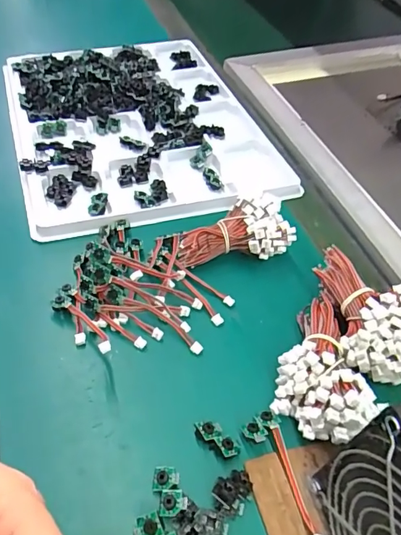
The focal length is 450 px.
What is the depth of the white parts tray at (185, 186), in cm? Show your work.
Opposite edges: (27, 224), (298, 176)
Real span ≈ 33.7 cm
Apparent span = √((298 − 27)² + (224 − 176)²) = 275 px
Depth = focal length × real span / apparent span = 450 × 33.7 / 275 = 55.1 cm
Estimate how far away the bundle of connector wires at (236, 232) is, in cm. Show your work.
Opposite edges: (179, 241), (295, 229)
Real span ≈ 10.6 cm
Apparent span = √((295 − 179)² + (241 − 229)²) = 117 px
Depth = focal length × real span / apparent span = 450 × 10.6 / 117 = 40.8 cm
